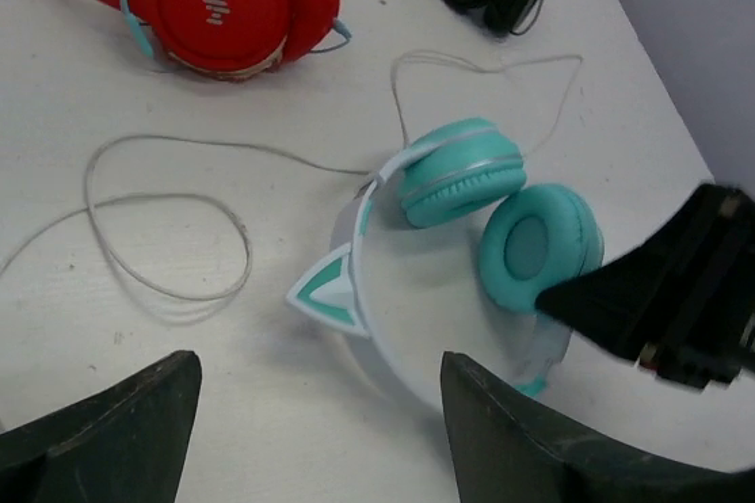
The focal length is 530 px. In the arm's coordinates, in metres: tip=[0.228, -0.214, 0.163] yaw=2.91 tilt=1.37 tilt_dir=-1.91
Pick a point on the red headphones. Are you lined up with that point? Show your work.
Red headphones: pixel (233, 26)
Going straight down, the gripper lands at: (200, 452)
Gap right in the picture ≈ -0.021 m (as if seen from straight overhead; perspective puts the point's pixel right of the landing spot)
Gap up in the picture ≈ 0.238 m
Picture right, in the arm's axes = (cos(yaw), sin(yaw)) = (cos(2.91), sin(2.91)) = (-0.973, 0.230)
Picture up, in the arm's axes = (-sin(yaw), cos(yaw)) = (-0.230, -0.973)
Move = gap right * picture right + gap up * picture up = -0.021 * (-0.973, 0.230) + 0.238 * (-0.230, -0.973) = (-0.034, -0.236) m
New position = tip + move = (0.228, -0.214) + (-0.034, -0.236) = (0.194, -0.450) m
Distance to move = sqrt((-0.034)^2 + (-0.236)^2) = 0.238 m
Lined up (within 0.02 m)? 0.238 >= 0.02, so no
